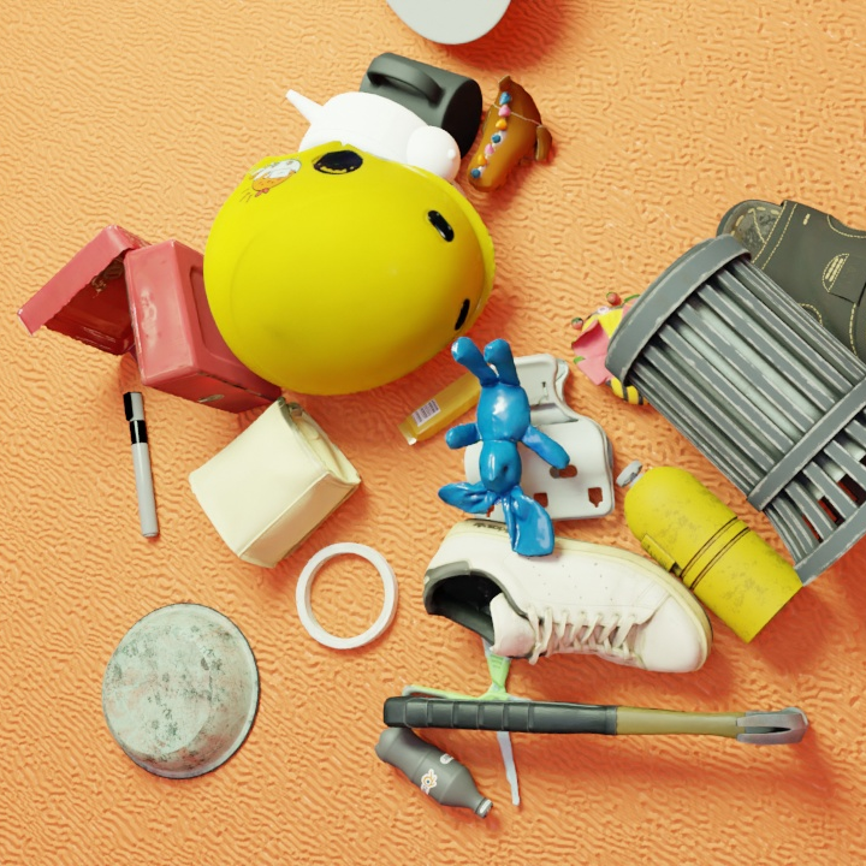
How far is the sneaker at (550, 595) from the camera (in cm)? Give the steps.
Edge pixels: (423, 577), (711, 643)
True size parallel to the image plane ≈ 23.3 cm
Size in the image = √((711 − 423)² + (643 − 577)²) = 295 px
Focal length ≈ 1100 px
Distance = focal length × true size ÷ size in the image = 1100 × 23.3 ÷ 295 = 86.9 cm
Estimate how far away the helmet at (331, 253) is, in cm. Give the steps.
Edge pixels: (202, 267), (495, 267)
True size parallel to the image plane ≈ 24.0 cm
Size in the image = 495 − 202 = 293 px
Distance = focal length × true size ÷ size in the image = 1100 × 24.0 ÷ 293 = 90.1 cm
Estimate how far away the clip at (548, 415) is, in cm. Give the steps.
Edge pixels: (551, 355), (551, 519)
True size parallel to the image plane ≈ 14.0 cm
Size in the image = 519 − 355 = 164 px
Distance = focal length × true size ÷ size in the image = 1100 × 14.0 ÷ 164 = 93.9 cm
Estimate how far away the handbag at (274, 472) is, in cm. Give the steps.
Edge pixels: (218, 534), (330, 439)
True size parallel to the image plane ≈ 13.0 cm
Size in the image = √((330 − 218)² + (534 − 439)²) = 147 px
Distance = focal length × true size ÷ size in the image = 1100 × 13.0 ÷ 147 = 97.3 cm
